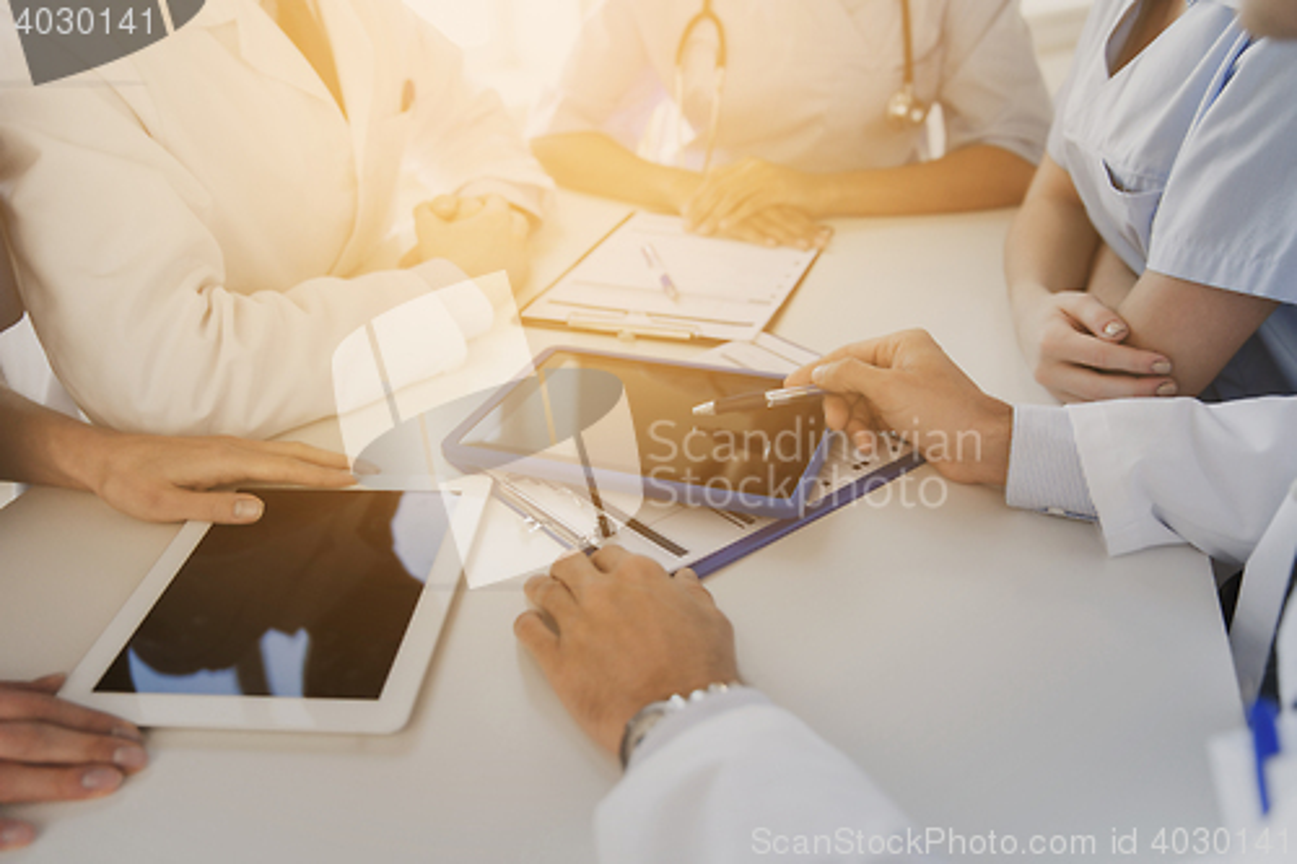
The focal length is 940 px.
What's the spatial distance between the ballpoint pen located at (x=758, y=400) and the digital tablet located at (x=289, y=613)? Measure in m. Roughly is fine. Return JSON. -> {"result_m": 0.27}
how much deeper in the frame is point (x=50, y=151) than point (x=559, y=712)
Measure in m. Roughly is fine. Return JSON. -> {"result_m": 0.10}
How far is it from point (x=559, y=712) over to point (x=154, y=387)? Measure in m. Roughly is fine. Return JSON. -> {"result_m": 0.32}
